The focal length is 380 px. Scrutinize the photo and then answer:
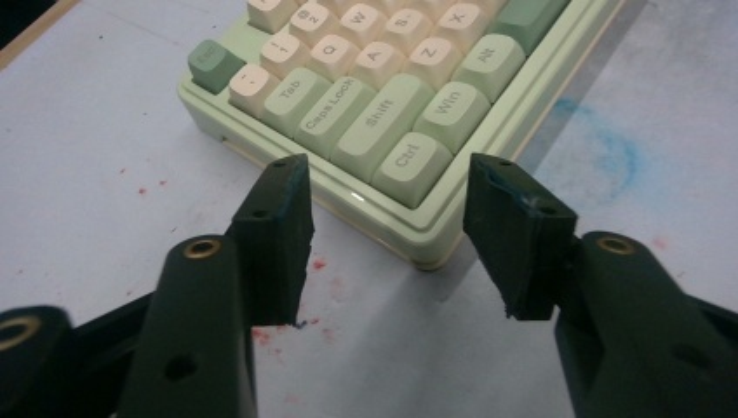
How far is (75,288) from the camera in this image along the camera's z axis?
6.76 inches

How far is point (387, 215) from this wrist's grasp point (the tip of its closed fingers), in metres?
0.015

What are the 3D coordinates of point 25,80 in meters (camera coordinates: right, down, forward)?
(-0.255, -0.095, 0.278)

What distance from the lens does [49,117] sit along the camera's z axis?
0.246 metres

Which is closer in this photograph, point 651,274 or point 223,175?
point 651,274

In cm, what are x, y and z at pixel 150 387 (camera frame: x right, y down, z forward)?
(-2.8, 2.3, 4.9)

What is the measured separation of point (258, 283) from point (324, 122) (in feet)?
0.232

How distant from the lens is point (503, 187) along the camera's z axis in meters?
0.087

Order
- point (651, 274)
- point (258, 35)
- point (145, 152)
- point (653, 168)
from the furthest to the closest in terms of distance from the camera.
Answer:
1. point (145, 152)
2. point (258, 35)
3. point (653, 168)
4. point (651, 274)

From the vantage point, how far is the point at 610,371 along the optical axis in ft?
0.192

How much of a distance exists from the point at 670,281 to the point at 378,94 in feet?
0.326

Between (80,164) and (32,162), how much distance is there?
4.3 centimetres

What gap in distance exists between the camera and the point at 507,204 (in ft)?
0.276

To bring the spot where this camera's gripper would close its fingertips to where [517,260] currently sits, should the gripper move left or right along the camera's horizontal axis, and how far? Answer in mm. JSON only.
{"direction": "right", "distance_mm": 27}

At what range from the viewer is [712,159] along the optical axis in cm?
12.1

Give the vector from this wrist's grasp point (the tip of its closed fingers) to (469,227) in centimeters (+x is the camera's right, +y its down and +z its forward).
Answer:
(2.5, 1.0, 0.7)

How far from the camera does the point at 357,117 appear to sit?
0.131m

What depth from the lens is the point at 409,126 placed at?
12.9 cm

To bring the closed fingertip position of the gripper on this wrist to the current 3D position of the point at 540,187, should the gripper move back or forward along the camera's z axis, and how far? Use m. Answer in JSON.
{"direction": "back", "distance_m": 0.023}

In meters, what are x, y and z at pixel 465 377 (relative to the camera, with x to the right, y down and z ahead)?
(0.029, 0.050, 0.113)

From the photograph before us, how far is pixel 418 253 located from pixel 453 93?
0.054 m

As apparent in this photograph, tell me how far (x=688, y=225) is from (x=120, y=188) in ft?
0.788

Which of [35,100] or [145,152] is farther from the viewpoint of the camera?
[35,100]

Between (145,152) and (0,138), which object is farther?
(0,138)

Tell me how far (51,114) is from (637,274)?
323mm

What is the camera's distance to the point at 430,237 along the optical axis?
11.5 cm

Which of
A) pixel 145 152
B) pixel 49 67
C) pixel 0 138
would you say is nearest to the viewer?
pixel 145 152
